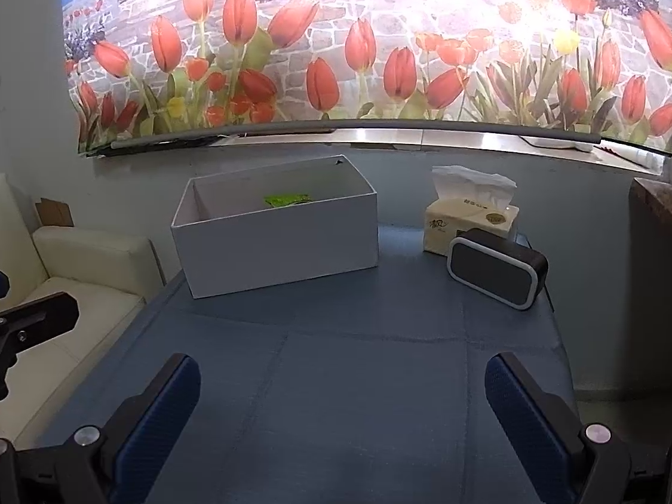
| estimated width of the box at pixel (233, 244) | 28.3 cm |
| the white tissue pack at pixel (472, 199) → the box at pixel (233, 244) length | 35.8 cm |
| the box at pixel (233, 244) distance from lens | 48.4 cm |
